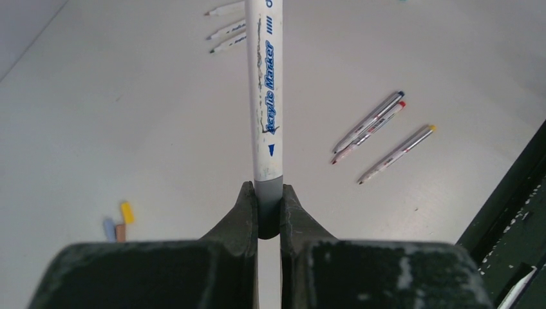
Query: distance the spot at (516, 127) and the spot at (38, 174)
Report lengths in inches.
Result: Just about 28.1 in.
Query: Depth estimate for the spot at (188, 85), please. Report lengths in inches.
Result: It's roughly 16.6 in from the lens.
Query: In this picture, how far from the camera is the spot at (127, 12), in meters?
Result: 0.438 m from the camera.
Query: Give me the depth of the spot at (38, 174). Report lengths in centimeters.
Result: The spot at (38, 174) sits about 42.4 cm away.
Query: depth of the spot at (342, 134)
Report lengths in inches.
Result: Estimated at 15.8 in.
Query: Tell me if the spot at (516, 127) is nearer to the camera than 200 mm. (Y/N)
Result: N.
